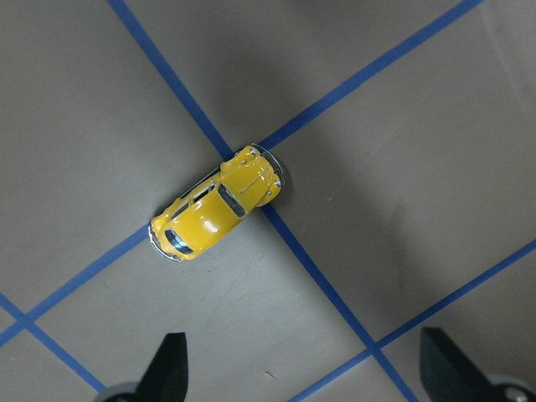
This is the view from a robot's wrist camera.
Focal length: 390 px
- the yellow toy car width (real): 4.7 centimeters.
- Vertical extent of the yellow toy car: 3.4 centimeters.
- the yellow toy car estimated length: 12.4 centimeters.
